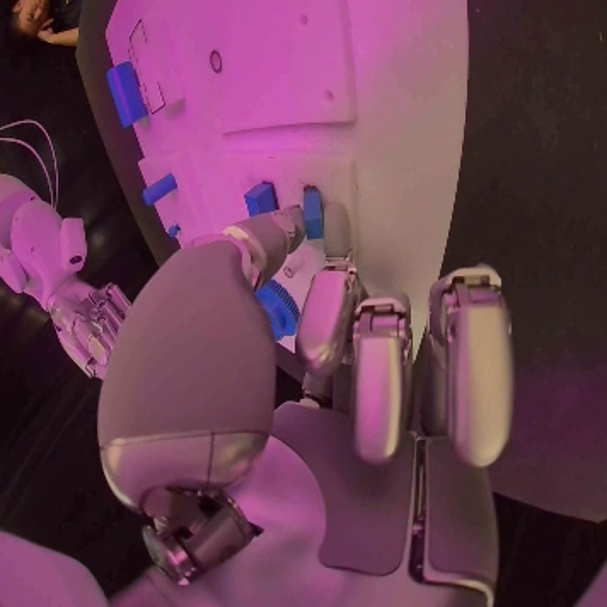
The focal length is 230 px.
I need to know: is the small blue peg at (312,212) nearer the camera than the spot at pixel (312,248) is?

yes

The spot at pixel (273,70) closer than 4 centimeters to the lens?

no

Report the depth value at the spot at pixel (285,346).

0.313 meters

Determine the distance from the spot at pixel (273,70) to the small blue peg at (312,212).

0.067 meters

